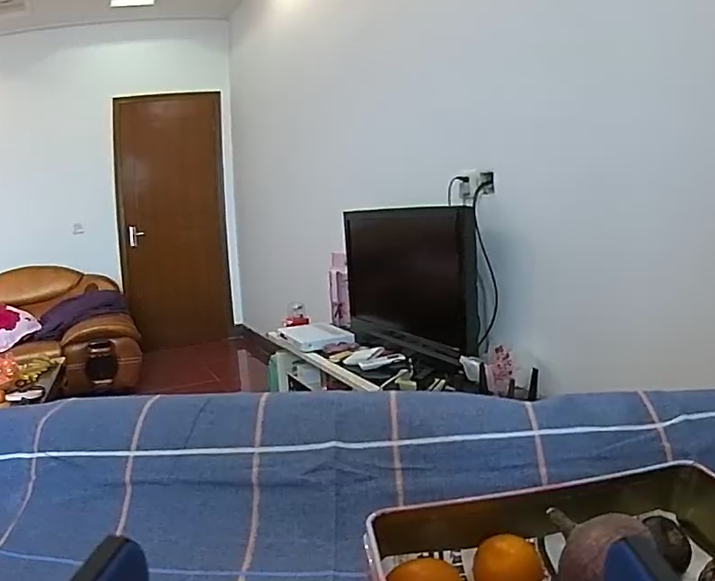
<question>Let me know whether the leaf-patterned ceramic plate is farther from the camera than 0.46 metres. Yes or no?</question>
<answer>Not visible</answer>
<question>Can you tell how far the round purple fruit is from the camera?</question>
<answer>Approximately 0.21 metres</answer>
